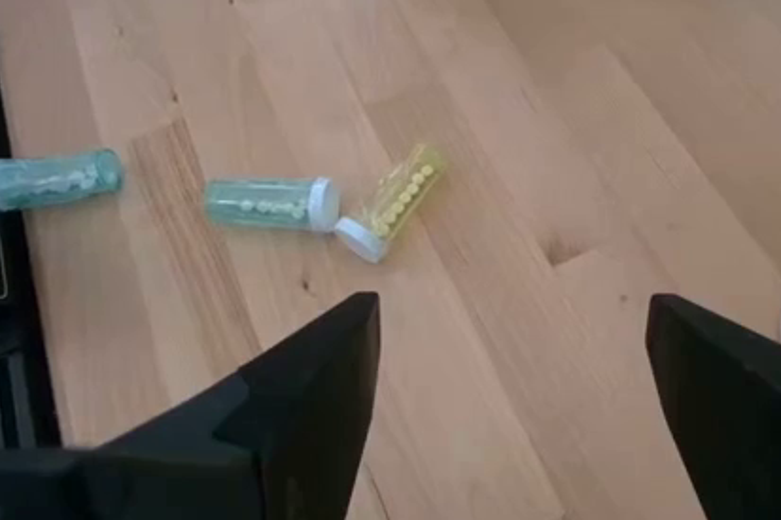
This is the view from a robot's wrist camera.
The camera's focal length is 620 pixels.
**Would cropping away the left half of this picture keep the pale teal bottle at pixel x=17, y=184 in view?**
no

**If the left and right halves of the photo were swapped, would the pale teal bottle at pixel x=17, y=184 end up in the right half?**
yes

